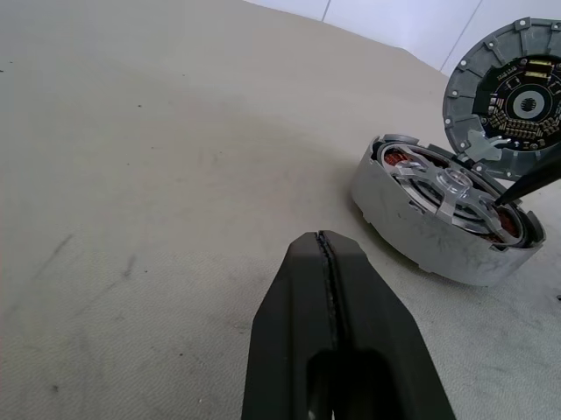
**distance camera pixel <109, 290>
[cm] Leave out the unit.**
11.5

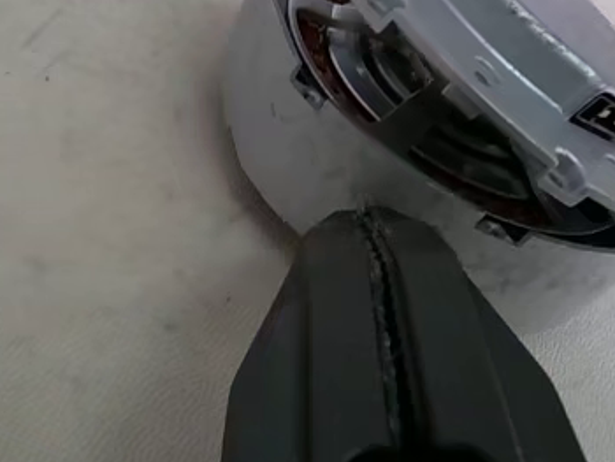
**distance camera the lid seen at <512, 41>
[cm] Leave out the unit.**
10.2

